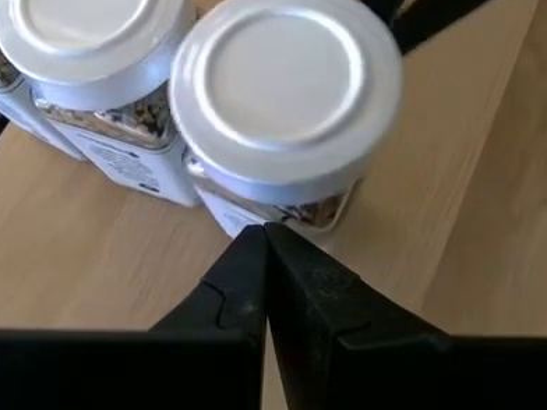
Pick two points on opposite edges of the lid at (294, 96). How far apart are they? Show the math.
Physical size ≈ 4.2 cm
Endpoints: (185, 42), (380, 139)
Apparent size = √((380 − 185)² + (139 − 42)²) = 218 px
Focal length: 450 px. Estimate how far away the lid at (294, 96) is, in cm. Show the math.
Depth = focal length × physical size ÷ apparent size = 450 × 4.2 ÷ 218 = 8.7 cm
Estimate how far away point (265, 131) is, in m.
0.083
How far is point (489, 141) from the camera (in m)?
0.232
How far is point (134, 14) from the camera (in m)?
0.094
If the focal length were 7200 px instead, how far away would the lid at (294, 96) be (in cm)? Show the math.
Depth = focal length × physical size ÷ apparent size = 7200 × 4.2 ÷ 218 = 138.7 cm
